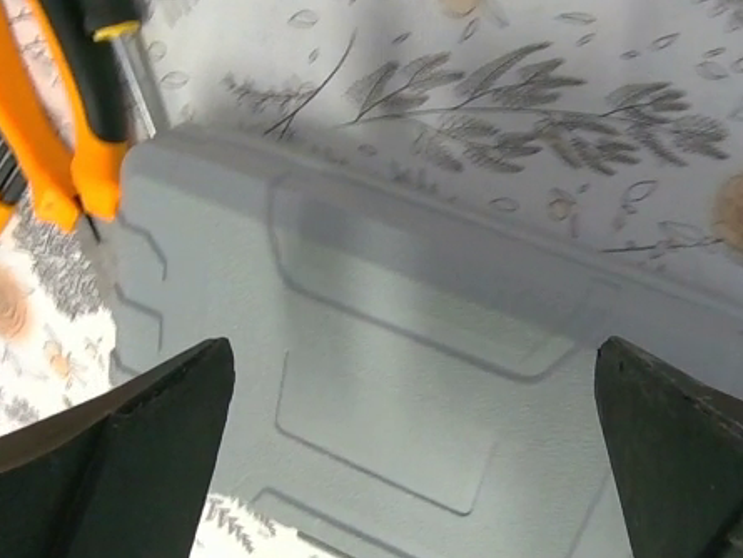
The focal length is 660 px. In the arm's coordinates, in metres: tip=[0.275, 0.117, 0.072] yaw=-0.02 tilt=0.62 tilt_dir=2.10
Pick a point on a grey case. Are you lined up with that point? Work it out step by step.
Grey case: at (414, 420)
Going straight down, the gripper lands at: (436, 319)
Offset right in the image ~ -0.005 m
Offset up in the image ~ -0.031 m
Image right, in the arm's axes = (cos(yaw), sin(yaw)) = (cos(-0.02), sin(-0.02)) = (1.000, -0.020)
Image up, in the arm's axes = (-sin(yaw), cos(yaw)) = (0.020, 1.000)
Move = offset right * image right + offset up * image up = -0.005 * (1.000, -0.020) + (-0.031) * (0.020, 1.000) = (-0.006, -0.031) m
Target = tip + move = (0.275, 0.117) + (-0.006, -0.031) = (0.269, 0.086) m
Length of the move = sqrt((-0.006)**2 + (-0.031)**2) = 0.032 m
Lined up (within 0.02 m)? 0.032 >= 0.02, so no
